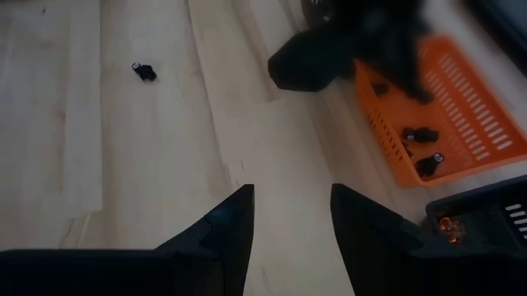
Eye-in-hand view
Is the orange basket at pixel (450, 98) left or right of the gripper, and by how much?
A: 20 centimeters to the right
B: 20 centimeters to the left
A
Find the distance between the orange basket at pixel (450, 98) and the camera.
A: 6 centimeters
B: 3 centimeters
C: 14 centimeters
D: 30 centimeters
D
